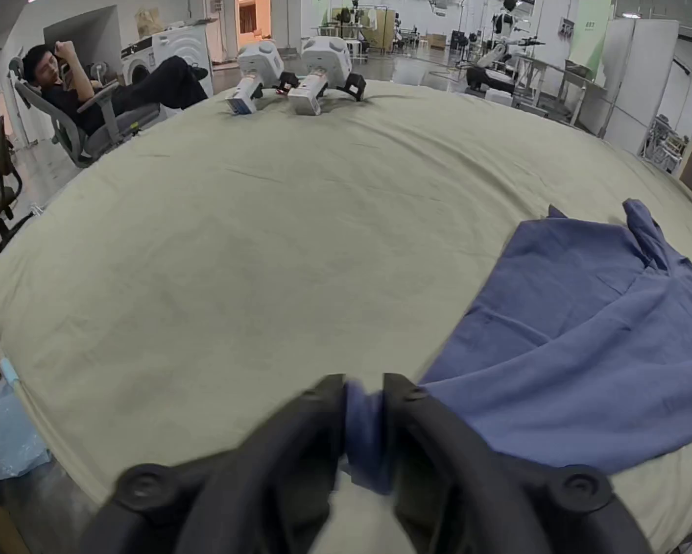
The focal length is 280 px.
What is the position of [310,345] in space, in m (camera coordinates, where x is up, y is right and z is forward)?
(-0.052, -0.027, 0.205)

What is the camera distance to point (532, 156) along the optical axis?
0.481m

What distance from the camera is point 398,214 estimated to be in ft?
1.035

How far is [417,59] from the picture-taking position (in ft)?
15.013

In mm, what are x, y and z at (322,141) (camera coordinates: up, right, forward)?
(241, -44, 456)

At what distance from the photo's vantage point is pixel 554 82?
9.610 feet

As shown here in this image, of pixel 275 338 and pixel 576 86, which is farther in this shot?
pixel 576 86

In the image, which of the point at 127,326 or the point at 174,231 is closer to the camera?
the point at 127,326

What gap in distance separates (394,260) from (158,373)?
23.2 cm

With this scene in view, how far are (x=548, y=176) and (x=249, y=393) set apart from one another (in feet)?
1.946

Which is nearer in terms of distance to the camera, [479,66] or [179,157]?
[179,157]

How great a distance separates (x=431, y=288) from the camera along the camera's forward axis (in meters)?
0.241

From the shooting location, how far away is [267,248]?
274 mm

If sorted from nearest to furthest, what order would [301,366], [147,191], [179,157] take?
[301,366] → [147,191] → [179,157]

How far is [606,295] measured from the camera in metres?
0.205

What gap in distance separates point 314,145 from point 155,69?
1.282 metres

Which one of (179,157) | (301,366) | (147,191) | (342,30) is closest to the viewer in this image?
(301,366)

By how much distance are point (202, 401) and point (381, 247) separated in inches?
8.32

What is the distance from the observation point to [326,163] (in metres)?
0.397

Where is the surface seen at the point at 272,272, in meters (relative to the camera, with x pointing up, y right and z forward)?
(0.003, -0.068, 0.252)

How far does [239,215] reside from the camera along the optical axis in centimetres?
30.9

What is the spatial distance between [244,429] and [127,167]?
54.4 cm

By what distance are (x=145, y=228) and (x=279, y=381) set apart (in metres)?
0.268
